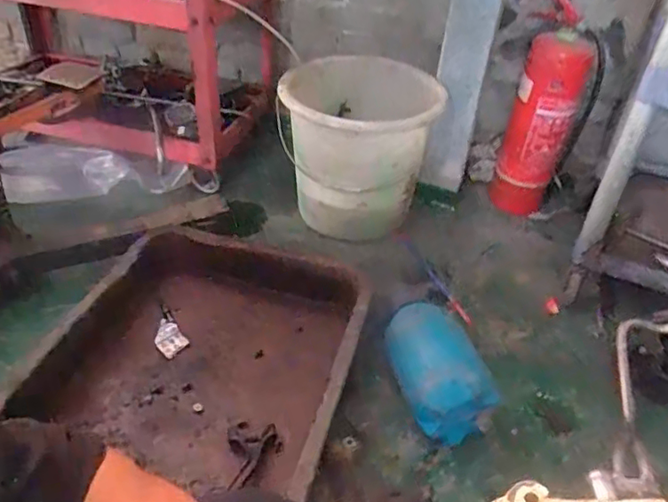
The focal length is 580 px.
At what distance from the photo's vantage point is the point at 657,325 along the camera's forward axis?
97.8 centimetres

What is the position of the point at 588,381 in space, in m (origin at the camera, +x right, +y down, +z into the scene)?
(0.407, 0.209, 0.932)

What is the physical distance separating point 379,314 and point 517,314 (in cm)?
31.1

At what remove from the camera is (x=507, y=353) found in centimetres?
102.7

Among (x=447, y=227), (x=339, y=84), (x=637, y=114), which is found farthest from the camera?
(x=447, y=227)

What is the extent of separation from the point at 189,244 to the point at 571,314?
0.721m

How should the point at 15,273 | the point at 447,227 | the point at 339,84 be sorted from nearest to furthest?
the point at 15,273
the point at 339,84
the point at 447,227

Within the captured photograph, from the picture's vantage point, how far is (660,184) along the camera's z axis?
119.0 cm

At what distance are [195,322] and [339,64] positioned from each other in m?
0.559

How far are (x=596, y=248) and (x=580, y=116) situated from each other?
0.993 feet

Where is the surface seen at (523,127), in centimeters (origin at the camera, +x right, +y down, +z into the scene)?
(39.2, -25.5, 120.6)

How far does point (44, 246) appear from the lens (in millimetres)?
1052

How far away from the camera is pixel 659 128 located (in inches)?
48.95

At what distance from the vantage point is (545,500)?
0.274m

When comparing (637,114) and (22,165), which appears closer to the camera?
(637,114)

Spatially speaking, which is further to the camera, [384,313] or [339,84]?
[339,84]

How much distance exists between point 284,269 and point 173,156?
1.249 feet

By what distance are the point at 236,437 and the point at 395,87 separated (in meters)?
0.792

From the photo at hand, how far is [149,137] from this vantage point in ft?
4.006

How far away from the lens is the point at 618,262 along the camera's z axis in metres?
1.046

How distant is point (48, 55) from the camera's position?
1399 millimetres

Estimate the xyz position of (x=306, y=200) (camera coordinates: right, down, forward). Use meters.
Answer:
(-0.058, -0.105, 1.207)
